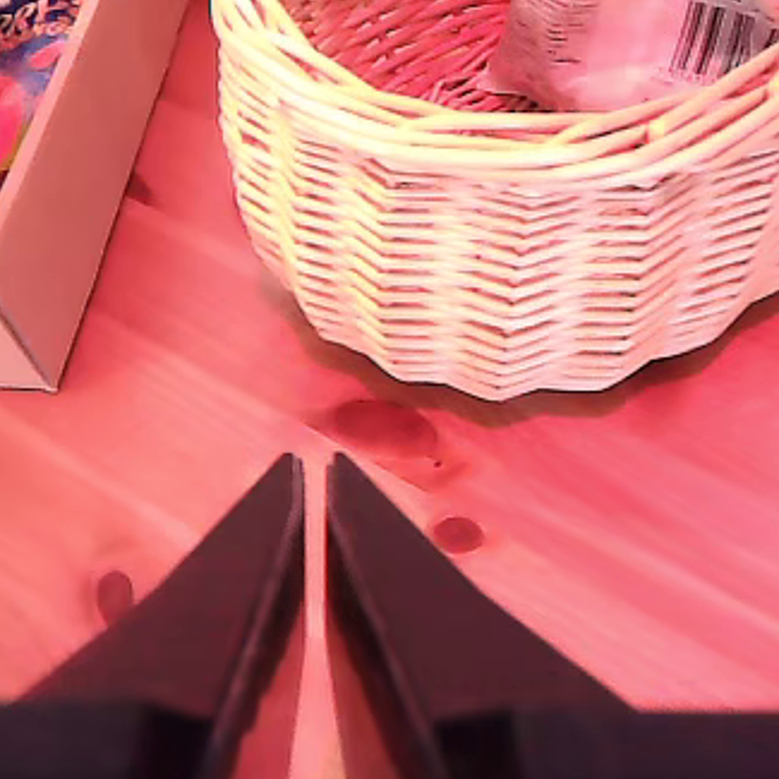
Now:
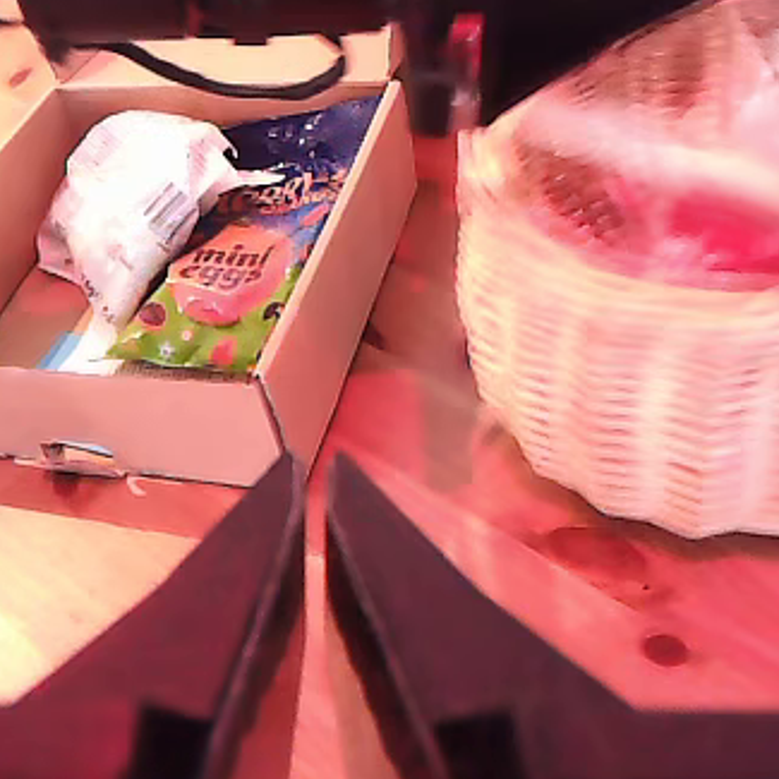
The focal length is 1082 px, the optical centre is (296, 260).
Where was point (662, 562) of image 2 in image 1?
[456, 432]
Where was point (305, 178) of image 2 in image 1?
[40, 5]
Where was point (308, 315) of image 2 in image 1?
[40, 180]
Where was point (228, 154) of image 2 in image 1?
out of view
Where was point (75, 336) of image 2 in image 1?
out of view
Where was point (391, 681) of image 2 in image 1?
on the gripper
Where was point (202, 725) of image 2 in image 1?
on the gripper
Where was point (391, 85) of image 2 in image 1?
out of view
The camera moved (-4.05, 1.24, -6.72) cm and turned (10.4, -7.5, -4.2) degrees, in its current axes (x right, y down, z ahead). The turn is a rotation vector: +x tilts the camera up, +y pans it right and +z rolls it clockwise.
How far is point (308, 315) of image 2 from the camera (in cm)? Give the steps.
Match in image 1: (40, 180)
Lens distortion: small
Without the rotation = (40, 180) rotated by (-10.4, 7.5, 4.2) degrees = (185, 364)
Parallax in x = 185 − 308 = -123 px
Pixels from centre = 185 − 296 = -111 px
Depth = (focal length × move right − pixels from centre × move ahead) / parallax = (1082 × (-4.05) − (-111) × (-6.72)) / (-123) = (-4382.1 − 745.92) / (-123) = -5128.02 / (-123) = 41.7 cm
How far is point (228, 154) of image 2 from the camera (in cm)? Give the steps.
Match in image 1: out of view, so can't triangulate
Depth ≈ 53.6 cm
